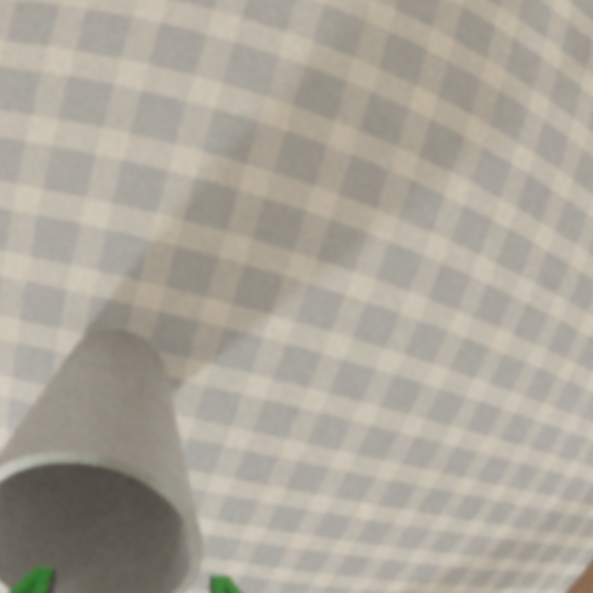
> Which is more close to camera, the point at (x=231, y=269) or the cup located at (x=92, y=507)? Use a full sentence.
The point at (x=231, y=269) and the cup located at (x=92, y=507) differ in depth, and the closer of them is the cup located at (x=92, y=507).
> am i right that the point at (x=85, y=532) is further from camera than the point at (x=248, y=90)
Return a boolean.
false
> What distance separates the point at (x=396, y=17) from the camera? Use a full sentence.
In this image, the depth of the point at (x=396, y=17) is roughly 20.2cm.
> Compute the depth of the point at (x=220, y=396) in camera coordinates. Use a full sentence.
Relative to the camera, the point at (x=220, y=396) sits at a depth of 23.3cm.
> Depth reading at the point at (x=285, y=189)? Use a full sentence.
From the viewpoint of this photo, the point at (x=285, y=189) is 21.3cm away.
